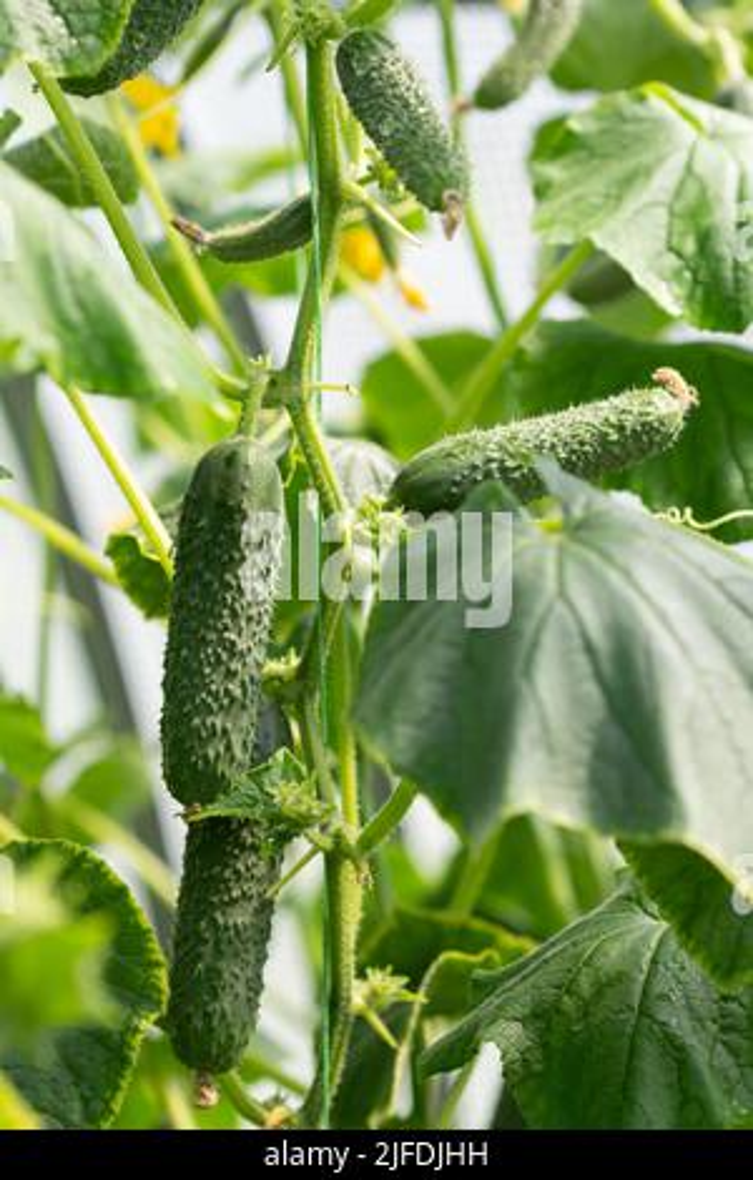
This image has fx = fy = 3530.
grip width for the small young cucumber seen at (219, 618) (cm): 2.9
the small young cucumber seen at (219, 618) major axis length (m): 0.108
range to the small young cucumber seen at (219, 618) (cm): 104.5
